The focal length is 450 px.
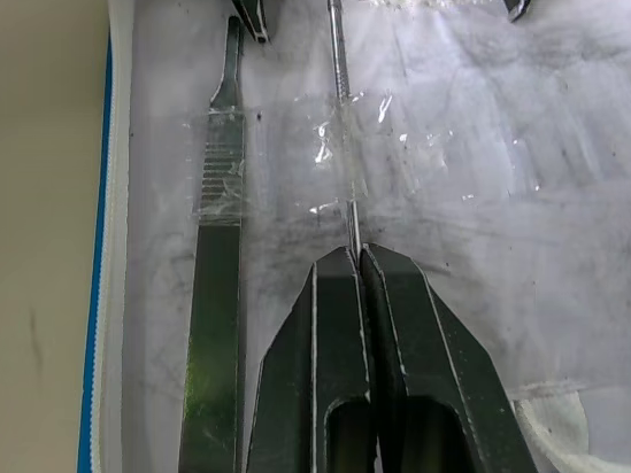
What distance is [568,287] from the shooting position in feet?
0.36

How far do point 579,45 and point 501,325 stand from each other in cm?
9.2

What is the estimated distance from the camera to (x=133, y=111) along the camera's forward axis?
4.90 inches

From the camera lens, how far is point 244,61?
127 mm

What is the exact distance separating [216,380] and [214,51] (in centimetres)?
9.0

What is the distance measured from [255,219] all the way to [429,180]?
46 millimetres

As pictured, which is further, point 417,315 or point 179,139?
point 179,139

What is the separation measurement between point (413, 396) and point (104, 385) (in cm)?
7.5

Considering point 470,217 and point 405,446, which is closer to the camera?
point 405,446

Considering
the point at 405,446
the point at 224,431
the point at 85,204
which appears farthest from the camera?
the point at 85,204

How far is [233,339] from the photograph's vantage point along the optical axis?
0.332ft

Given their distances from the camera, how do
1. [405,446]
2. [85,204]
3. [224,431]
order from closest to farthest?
1. [405,446]
2. [224,431]
3. [85,204]

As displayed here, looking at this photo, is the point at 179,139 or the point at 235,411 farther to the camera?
the point at 179,139

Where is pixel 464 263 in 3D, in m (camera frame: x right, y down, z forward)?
(0.037, 0.007, 0.110)

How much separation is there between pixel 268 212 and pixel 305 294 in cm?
3.5

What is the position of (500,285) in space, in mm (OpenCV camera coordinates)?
(45, 12, 109)

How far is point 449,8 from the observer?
0.450 ft

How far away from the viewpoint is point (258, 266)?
4.24 inches

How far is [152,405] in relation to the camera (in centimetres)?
10.0

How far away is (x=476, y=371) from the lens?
6.3cm

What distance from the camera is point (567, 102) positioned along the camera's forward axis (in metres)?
0.13

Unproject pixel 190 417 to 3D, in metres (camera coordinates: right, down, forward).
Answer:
(-0.027, 0.039, 0.096)

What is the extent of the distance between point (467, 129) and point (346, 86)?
1.40 inches
